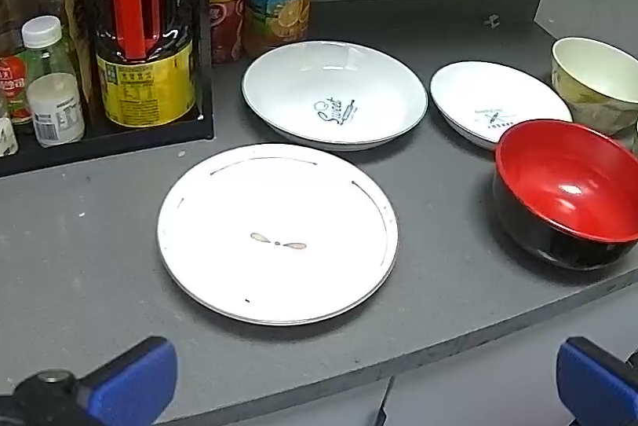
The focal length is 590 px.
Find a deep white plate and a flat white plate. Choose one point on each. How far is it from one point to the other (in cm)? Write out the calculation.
Deep white plate: at (333, 93), depth ≈ 66.0 cm
Flat white plate: at (277, 233), depth ≈ 49.4 cm
Gap across the image ≈ 15.6 cm
Depth gap = 66.0 - 49.4 = 16.6 cm
Distance = √(gap across the image² + depth gap²) = √(15.6² + 16.6²) = 22.8 cm
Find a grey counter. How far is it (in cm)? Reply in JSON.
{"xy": [22, 260], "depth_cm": 43.3}
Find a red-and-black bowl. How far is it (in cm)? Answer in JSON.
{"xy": [575, 191], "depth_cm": 56.2}
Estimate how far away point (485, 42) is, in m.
0.829
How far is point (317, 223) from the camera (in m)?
0.506
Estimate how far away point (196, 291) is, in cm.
41.1
